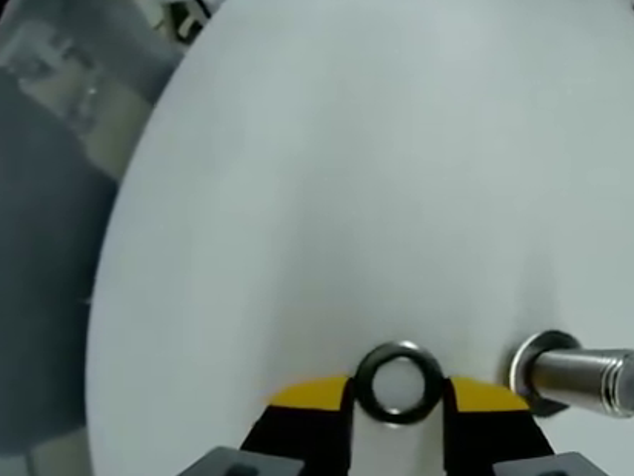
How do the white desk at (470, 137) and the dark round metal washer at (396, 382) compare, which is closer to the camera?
The dark round metal washer
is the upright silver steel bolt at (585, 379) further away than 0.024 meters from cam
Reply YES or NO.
YES
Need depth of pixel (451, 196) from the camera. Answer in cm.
~13.5 centimeters
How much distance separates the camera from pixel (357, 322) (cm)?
~12.8 centimeters
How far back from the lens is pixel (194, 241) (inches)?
~6.2 inches
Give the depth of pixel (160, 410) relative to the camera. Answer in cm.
~13.6 centimeters
